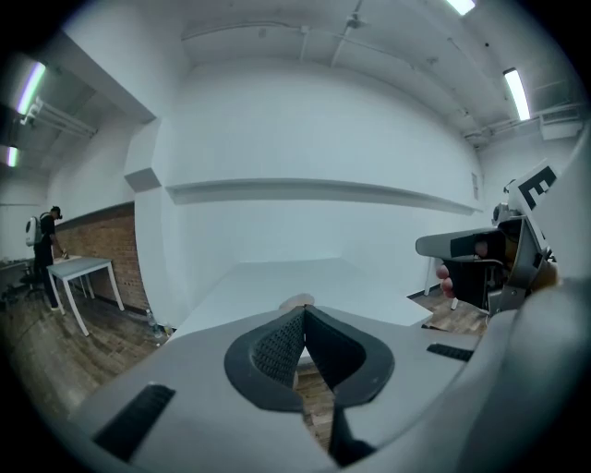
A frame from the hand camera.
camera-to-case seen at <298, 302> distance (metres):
0.52
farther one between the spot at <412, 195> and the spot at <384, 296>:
spot at <412, 195>
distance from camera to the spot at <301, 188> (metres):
1.23
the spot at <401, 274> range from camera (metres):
1.57
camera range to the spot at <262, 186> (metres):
1.17
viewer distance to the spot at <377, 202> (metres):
1.38
